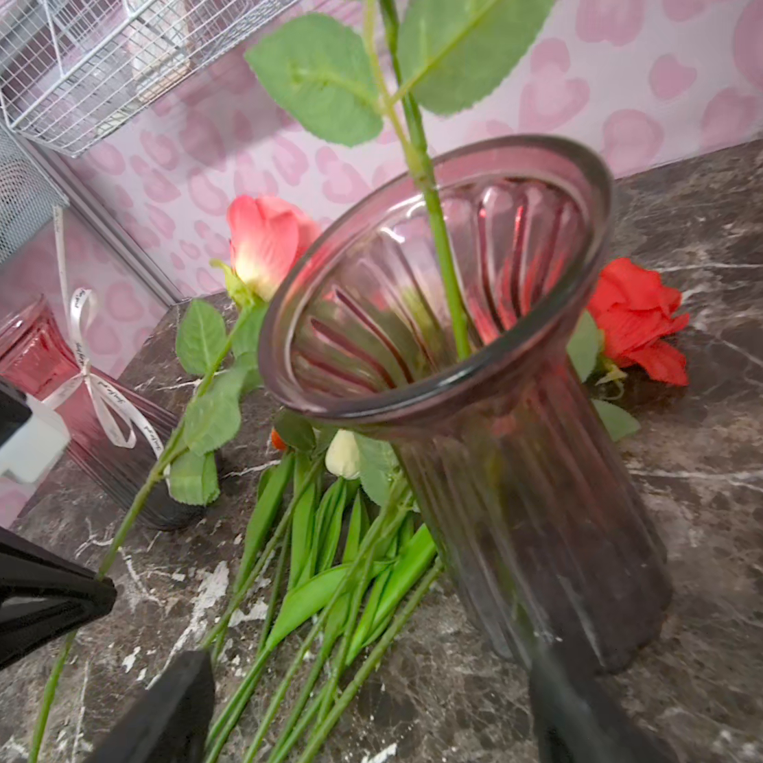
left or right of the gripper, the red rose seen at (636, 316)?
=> right
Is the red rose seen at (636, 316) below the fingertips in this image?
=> no
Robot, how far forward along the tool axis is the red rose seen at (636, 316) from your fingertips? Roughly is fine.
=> about 0.22 metres
